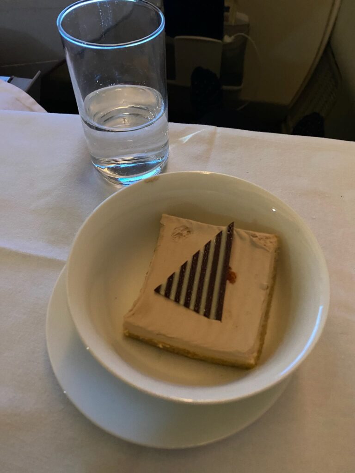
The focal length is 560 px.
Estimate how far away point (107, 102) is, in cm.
39.5
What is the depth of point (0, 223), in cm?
36.9
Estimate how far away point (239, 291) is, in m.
0.302
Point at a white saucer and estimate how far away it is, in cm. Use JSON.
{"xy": [133, 402], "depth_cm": 27.5}
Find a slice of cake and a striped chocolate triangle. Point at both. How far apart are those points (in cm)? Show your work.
Slice of cake: at (207, 293), depth ≈ 30.0 cm
Striped chocolate triangle: at (202, 277), depth ≈ 30.8 cm
Gap across the image ≈ 0.8 cm
Depth gap = 30.8 - 30.0 = 0.8 cm
Straight-line distance = √(gap across the image² + depth gap²) = √(0.8² + 0.8²) = 1.1 cm
